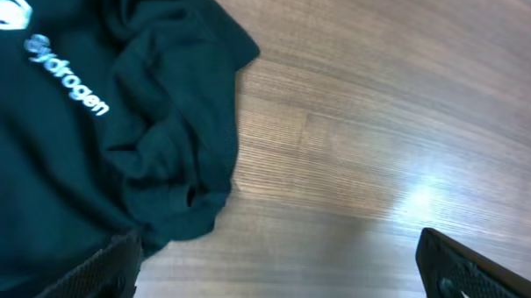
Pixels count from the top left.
If the robot picked up the black T-shirt at pixel (125,56), it would carry it to the white round logo by moving it to the left in the frame.
The white round logo is the target; the vertical direction the black T-shirt at pixel (125,56) needs to travel in the image is up.
